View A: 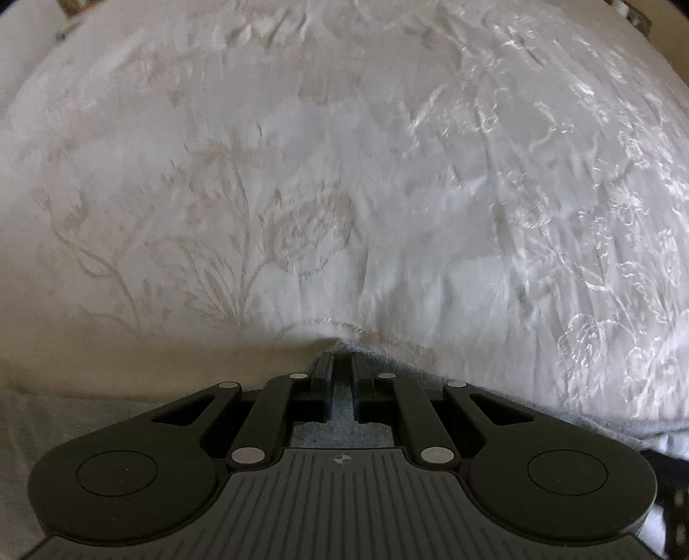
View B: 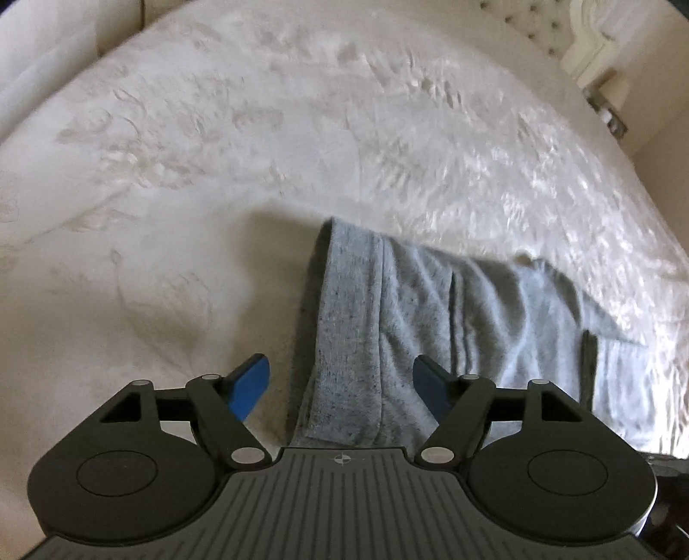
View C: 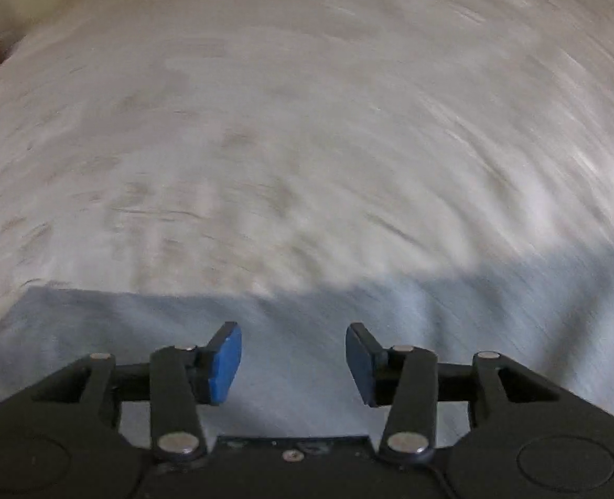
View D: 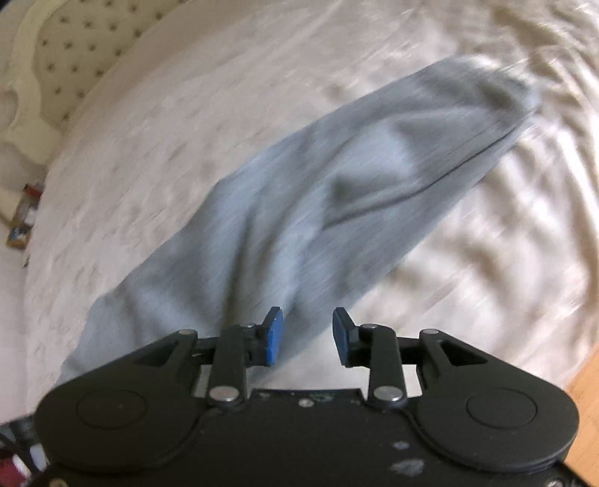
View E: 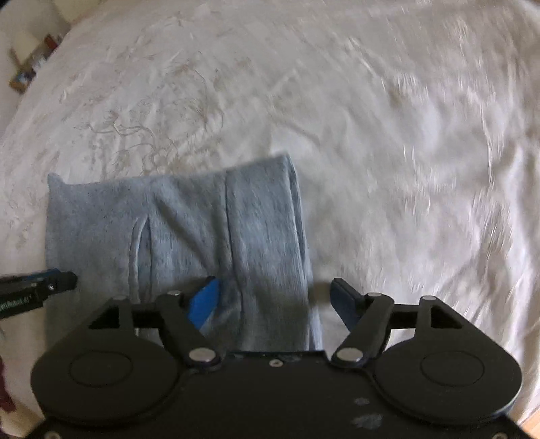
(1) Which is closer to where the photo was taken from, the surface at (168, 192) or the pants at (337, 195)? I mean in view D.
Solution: The pants at (337, 195)
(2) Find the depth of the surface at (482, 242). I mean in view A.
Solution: 174 millimetres
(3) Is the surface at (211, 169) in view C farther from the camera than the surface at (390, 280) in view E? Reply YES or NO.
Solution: YES
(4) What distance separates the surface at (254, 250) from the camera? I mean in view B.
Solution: 213 millimetres
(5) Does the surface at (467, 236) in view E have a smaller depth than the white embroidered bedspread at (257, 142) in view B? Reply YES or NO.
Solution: YES
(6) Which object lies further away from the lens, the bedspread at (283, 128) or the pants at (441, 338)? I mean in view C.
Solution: The bedspread
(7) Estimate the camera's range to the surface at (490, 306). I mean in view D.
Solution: 150 millimetres
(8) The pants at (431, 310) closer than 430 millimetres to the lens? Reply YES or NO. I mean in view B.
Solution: YES
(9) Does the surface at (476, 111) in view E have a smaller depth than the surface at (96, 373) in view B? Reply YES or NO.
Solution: NO
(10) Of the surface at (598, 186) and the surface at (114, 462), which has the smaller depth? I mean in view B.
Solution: The surface at (114, 462)
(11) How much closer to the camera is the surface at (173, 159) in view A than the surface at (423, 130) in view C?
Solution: 143 millimetres
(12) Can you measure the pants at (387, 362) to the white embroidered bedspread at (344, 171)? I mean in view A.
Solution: 112 millimetres
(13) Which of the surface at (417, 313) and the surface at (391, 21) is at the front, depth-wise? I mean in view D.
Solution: The surface at (417, 313)
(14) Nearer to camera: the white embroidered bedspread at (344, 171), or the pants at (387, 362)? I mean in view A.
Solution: The pants
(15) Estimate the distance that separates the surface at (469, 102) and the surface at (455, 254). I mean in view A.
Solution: 141 millimetres
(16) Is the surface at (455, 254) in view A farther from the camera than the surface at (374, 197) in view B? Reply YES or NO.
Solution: NO
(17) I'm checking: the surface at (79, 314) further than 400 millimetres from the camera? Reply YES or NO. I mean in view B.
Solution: NO
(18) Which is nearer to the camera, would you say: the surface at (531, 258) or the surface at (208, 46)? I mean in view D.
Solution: The surface at (531, 258)
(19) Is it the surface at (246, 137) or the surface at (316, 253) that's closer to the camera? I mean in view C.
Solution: The surface at (316, 253)
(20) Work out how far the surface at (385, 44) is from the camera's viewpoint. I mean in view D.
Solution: 268 millimetres
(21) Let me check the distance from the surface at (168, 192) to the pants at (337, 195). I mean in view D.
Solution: 236 millimetres
